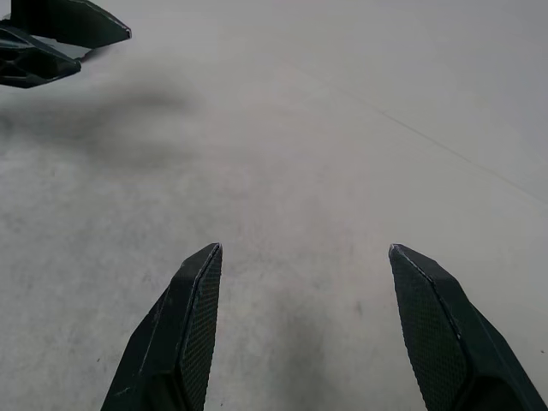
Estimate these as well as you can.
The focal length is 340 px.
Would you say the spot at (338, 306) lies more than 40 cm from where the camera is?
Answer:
no
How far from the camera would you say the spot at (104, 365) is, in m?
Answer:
about 0.147 m
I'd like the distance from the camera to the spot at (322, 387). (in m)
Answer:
about 0.139 m
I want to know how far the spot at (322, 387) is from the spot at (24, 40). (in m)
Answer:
about 0.215 m
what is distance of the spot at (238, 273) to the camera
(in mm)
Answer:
about 172 mm
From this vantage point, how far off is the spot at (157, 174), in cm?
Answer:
about 21.4 cm
